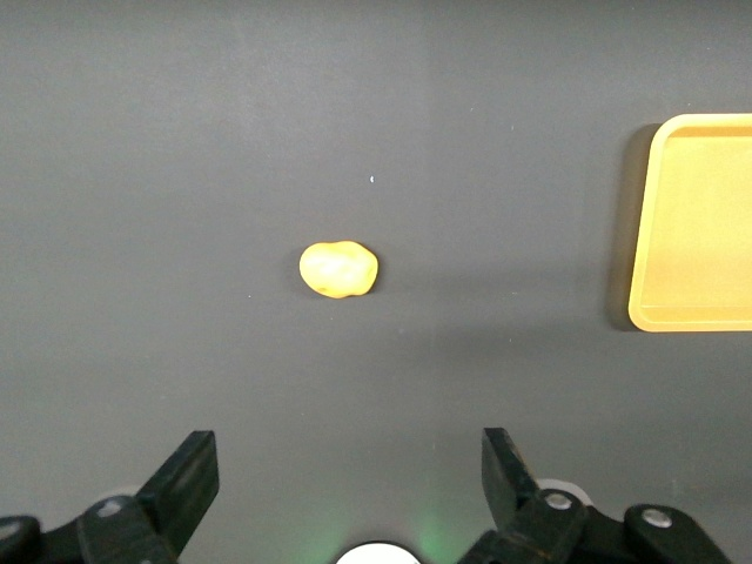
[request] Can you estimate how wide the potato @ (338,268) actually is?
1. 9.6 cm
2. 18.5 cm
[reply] 1. 9.6 cm
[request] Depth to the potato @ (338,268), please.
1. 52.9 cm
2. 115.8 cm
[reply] 1. 52.9 cm
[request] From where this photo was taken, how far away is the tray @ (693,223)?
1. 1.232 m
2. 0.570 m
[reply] 2. 0.570 m
